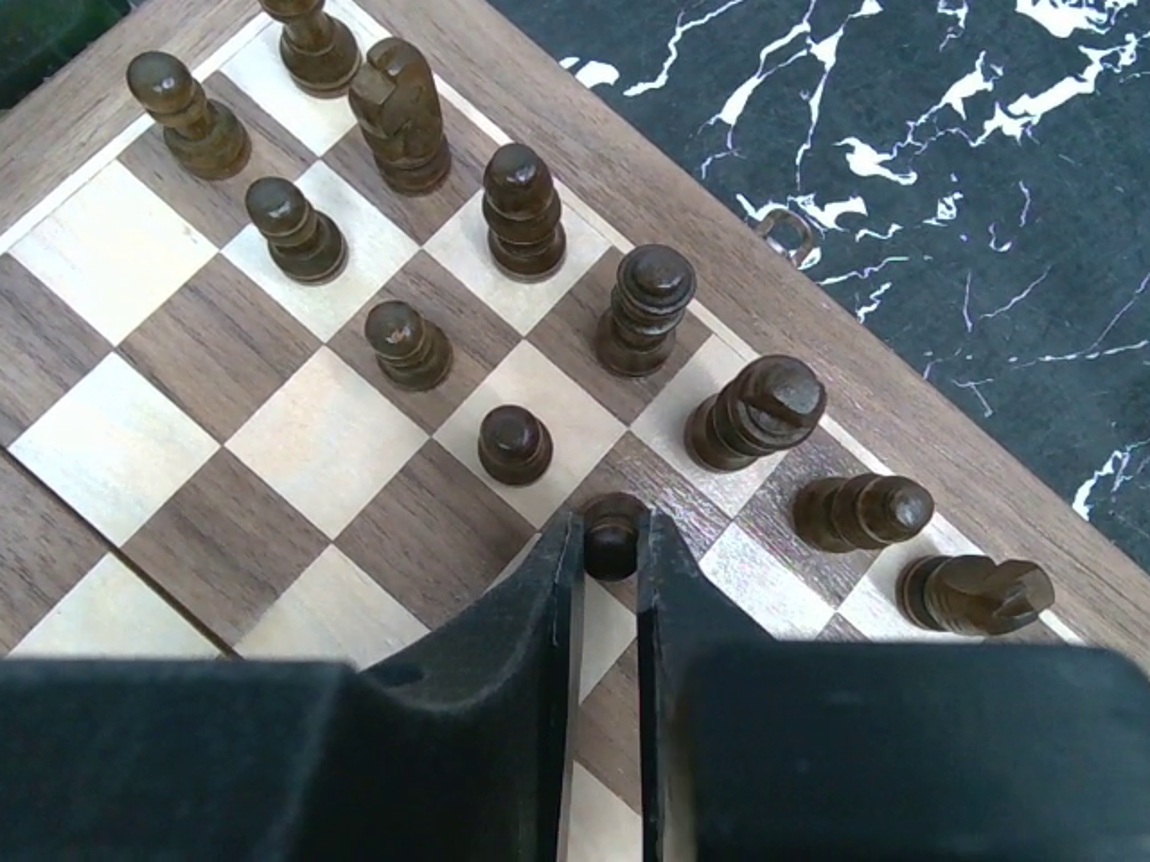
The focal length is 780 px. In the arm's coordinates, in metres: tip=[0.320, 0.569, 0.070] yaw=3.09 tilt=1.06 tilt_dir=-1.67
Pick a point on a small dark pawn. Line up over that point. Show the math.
Small dark pawn: pixel (613, 523)
Where the gripper would land: (612, 531)
Error right in the image ≈ 0.000 m
Error up in the image ≈ 0.001 m
Image right, in the arm's axes = (cos(yaw), sin(yaw)) = (cos(3.09), sin(3.09)) = (-0.999, 0.052)
Image up, in the arm's axes = (-sin(yaw), cos(yaw)) = (-0.052, -0.999)
Move = error right × image right + error up × image up = 0.000 × (-0.999, 0.052) + 0.001 × (-0.052, -0.999) = (0.000, -0.001) m
New position = tip + move = (0.320, 0.569) + (0.000, -0.001) = (0.320, 0.568) m
Length of the move = √(0.000² + (-0.001)²) = 0.001 m
Lined up before moving (within 0.02 m)? 0.001 < 0.02, so yes
